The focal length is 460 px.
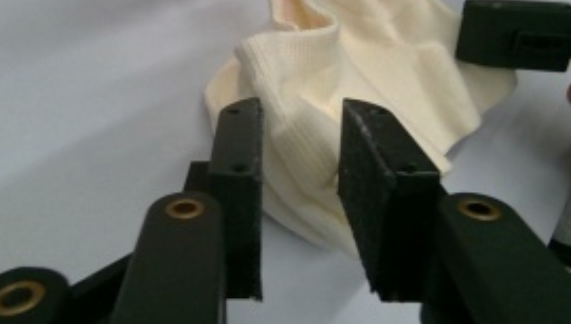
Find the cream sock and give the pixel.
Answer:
(356, 77)

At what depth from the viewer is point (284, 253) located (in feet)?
0.467

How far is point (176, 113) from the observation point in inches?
5.71

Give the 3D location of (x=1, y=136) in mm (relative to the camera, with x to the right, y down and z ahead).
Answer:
(-75, -7, 116)

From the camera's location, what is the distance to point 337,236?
131 mm

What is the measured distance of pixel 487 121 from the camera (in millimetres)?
226

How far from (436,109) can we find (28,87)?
0.131 metres

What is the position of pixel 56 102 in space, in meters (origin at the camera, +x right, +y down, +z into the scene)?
(-0.066, -0.017, 0.127)

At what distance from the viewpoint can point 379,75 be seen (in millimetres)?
152

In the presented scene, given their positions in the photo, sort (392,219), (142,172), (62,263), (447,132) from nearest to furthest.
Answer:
1. (392,219)
2. (62,263)
3. (142,172)
4. (447,132)

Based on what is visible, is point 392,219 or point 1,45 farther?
point 1,45

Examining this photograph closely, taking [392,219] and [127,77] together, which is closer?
[392,219]

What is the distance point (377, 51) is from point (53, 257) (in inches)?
4.55

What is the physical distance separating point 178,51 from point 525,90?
0.639 feet

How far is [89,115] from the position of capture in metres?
0.130

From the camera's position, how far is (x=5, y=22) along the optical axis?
0.426 feet

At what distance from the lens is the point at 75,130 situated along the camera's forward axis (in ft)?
0.415

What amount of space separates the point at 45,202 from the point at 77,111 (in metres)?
0.029
